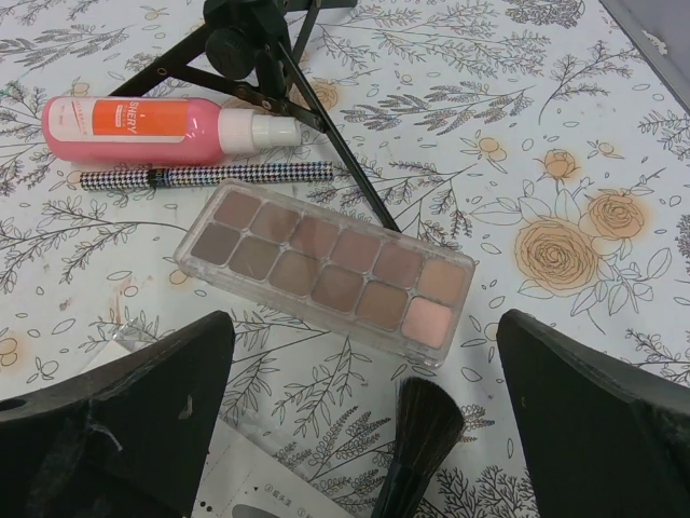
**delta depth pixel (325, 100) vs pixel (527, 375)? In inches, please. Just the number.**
6.1

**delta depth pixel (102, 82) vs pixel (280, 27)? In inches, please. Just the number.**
3.1

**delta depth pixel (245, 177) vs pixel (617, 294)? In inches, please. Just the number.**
1.5

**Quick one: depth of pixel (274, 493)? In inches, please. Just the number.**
6.9

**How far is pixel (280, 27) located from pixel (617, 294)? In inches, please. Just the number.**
7.7

